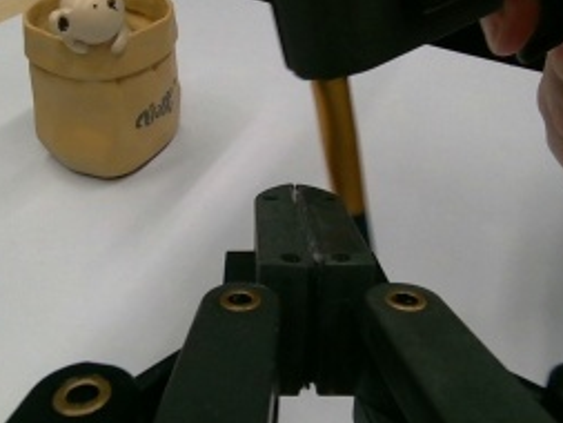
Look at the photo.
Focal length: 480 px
does the surface at <259, 128> exceed 20 centimetres in distance from the camera
(Y/N) Y
Camera-to-surface at <150, 136> range? Round it. Don't use digits. twenty-six centimetres
Depth estimate for the surface at <54, 16>, please. Round it. Don't use digits. nineteen centimetres
how far between the surface at <150, 136> and the surface at <63, 18>
Round it. Don't use digits. eight centimetres
I want to know how far the surface at <63, 18> is from the camera. Round it. Don't use digits. twenty centimetres
how far away is the surface at <506, 306> from the camera in this shot
Round it. Don't use digits. twenty-three centimetres
